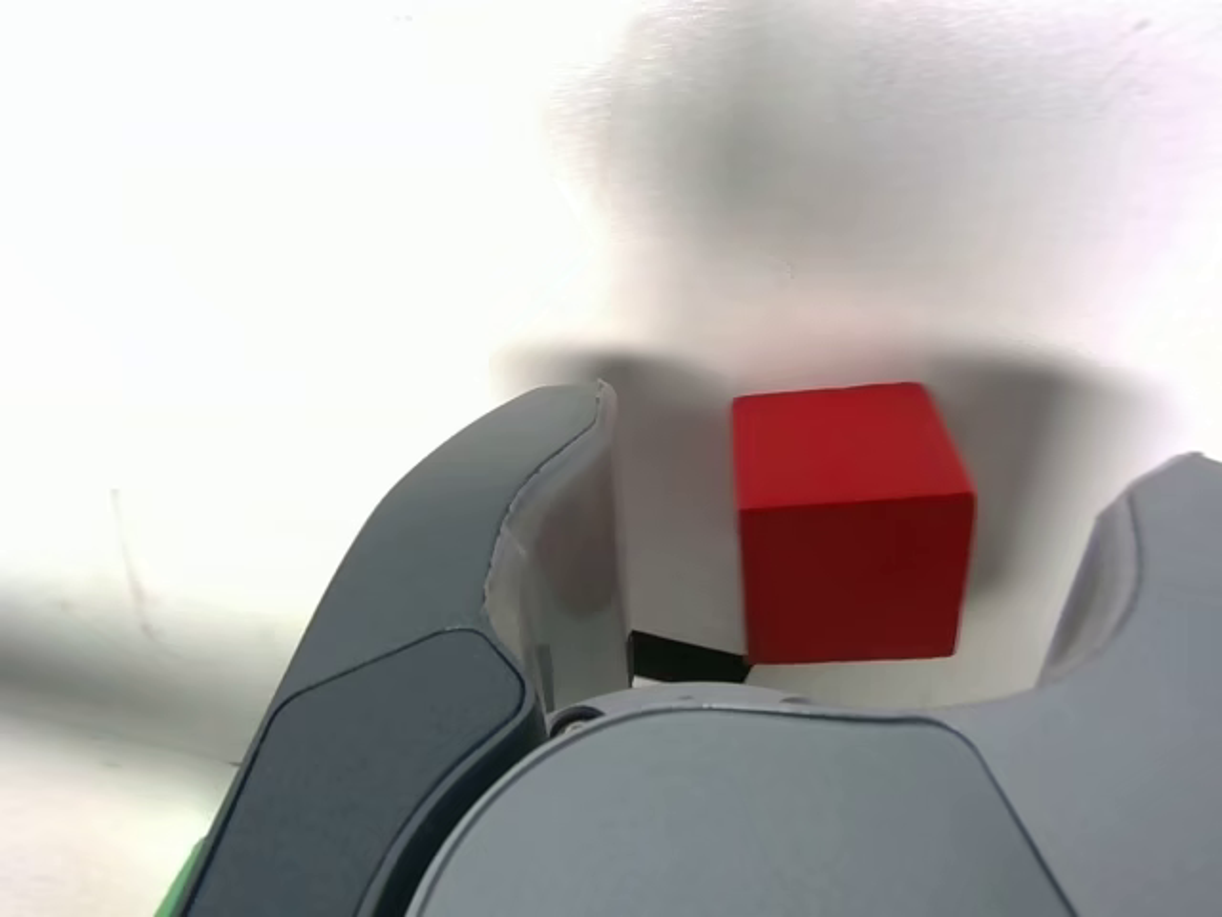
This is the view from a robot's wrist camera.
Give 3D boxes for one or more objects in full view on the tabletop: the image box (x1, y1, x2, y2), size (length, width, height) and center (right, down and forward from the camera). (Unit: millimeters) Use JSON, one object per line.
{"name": "red cube", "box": [733, 384, 976, 665], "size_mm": [37, 32, 47], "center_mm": [43, 9, 143]}

